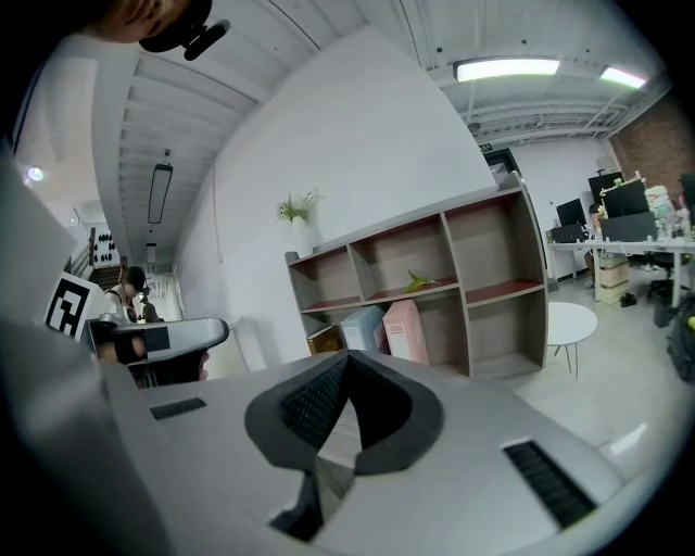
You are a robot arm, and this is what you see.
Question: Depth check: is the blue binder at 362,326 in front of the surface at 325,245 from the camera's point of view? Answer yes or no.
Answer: Yes.

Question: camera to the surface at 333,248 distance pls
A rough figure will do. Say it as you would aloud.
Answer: Fifty-nine centimetres.

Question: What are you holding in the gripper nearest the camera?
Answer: Nothing

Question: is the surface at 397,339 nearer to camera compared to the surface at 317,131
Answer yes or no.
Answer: Yes.

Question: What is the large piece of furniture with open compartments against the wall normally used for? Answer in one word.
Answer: Storage

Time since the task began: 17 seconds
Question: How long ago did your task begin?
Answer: 17 seconds ago

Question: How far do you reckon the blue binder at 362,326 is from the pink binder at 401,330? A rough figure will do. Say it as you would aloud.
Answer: Eleven centimetres.

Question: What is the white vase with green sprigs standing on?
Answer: The white vase is on top of the grey shelf unit.

